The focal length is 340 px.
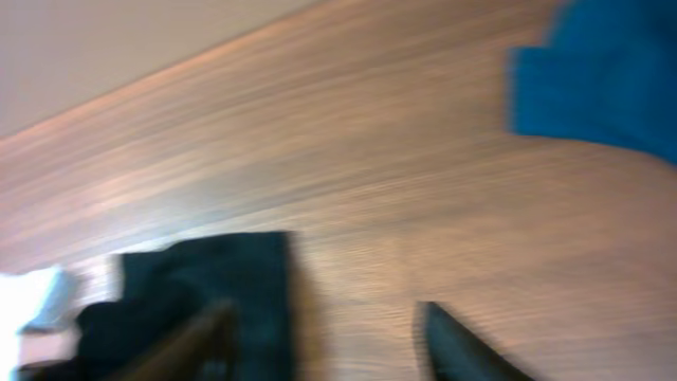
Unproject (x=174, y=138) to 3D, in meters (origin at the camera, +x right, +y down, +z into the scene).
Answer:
(-0.186, -0.060, 0.395)

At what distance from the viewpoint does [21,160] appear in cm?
47.0

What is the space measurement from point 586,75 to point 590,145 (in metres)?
0.057

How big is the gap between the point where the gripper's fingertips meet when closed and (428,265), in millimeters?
190

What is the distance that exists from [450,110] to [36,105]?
53.1 cm

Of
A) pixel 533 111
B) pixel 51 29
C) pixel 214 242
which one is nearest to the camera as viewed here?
pixel 533 111

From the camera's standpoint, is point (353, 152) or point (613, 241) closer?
point (613, 241)

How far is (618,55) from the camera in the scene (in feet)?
0.865

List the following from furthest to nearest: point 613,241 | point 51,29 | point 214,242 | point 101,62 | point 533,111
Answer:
1. point 101,62
2. point 51,29
3. point 214,242
4. point 533,111
5. point 613,241

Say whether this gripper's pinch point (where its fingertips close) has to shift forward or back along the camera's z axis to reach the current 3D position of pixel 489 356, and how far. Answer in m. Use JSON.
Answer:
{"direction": "back", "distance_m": 0.032}

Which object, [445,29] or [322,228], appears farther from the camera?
[445,29]

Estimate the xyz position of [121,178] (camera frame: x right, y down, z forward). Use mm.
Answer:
(-252, -13, 401)

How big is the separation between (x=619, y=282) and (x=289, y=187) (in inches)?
10.36

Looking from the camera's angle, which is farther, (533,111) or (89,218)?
(89,218)

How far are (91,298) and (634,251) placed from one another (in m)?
0.482

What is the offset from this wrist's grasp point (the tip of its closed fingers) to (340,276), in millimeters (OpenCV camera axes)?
(4, 38, 191)

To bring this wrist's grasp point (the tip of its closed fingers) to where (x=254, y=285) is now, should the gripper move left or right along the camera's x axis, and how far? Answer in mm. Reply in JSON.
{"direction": "left", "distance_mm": 72}

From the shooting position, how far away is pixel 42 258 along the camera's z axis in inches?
15.64

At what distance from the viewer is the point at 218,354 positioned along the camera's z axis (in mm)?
82

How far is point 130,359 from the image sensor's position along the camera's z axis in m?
0.302

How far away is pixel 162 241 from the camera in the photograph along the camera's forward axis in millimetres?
353

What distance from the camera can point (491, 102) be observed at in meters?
0.296

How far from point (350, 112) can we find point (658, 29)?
24.6cm

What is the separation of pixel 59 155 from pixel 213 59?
245 mm

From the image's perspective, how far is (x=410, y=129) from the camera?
310mm

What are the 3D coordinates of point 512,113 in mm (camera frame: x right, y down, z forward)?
(147, -63, 283)

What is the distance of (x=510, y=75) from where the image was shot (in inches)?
11.58
